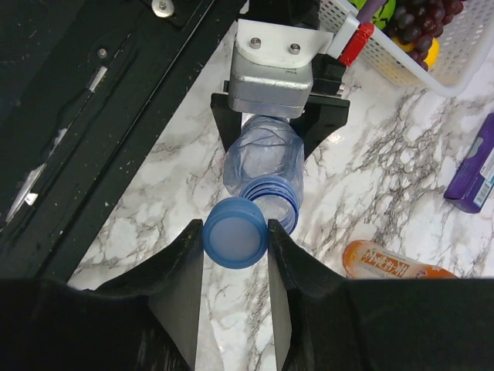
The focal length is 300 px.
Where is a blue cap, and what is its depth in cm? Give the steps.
Pixel: (235, 228)
Opposite edges: (235, 197), (235, 268)
Apparent span = 268 - 197 = 71 px
Physical span ≈ 3.4 cm
Depth = focal length × physical span / apparent span = 300 × 3.4 / 71 = 14.4 cm
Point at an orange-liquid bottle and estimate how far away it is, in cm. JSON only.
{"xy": [366, 260], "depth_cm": 44.3}
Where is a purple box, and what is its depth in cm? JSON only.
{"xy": [468, 189], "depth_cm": 51.6}
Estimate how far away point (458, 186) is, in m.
0.535
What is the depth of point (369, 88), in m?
0.496
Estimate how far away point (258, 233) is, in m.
0.140
